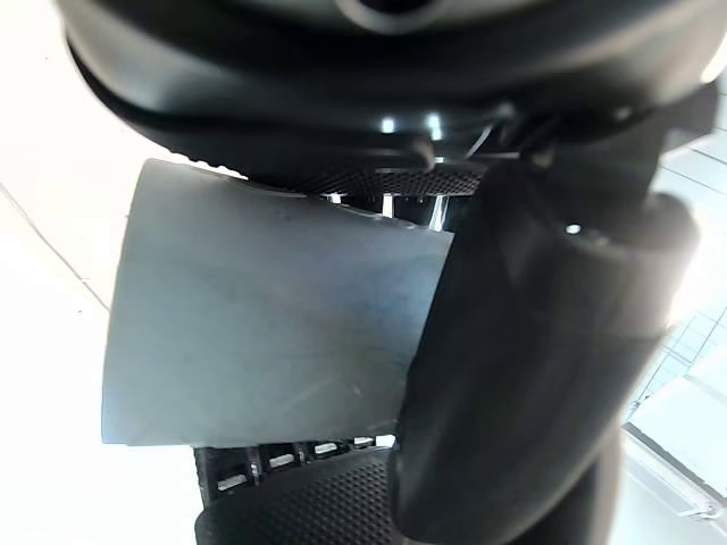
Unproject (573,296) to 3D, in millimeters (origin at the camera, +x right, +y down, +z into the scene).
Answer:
(26, 1, 46)

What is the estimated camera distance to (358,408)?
0.243 ft

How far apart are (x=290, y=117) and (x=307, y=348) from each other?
1.67 inches

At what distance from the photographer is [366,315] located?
0.07m

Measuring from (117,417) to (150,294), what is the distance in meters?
0.02

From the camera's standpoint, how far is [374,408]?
7.5 centimetres

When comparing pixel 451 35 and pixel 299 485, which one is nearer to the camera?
pixel 451 35

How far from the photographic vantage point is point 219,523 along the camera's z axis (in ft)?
0.25

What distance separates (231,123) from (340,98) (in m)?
0.02

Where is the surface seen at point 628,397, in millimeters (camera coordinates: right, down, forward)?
(38, 17, 52)

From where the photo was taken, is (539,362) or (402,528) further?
(402,528)

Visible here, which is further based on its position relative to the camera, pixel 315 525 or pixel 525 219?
pixel 315 525

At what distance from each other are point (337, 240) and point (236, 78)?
0.117 ft

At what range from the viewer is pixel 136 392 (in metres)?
0.06

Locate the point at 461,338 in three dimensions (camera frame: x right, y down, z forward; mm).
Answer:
(14, 9, 58)

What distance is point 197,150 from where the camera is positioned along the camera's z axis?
60 millimetres

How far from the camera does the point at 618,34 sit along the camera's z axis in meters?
0.04

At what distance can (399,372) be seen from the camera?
2.97 inches

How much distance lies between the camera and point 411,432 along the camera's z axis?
7.0 centimetres

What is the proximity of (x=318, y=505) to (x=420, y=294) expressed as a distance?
5.4 cm

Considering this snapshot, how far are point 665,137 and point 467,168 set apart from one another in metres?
0.03
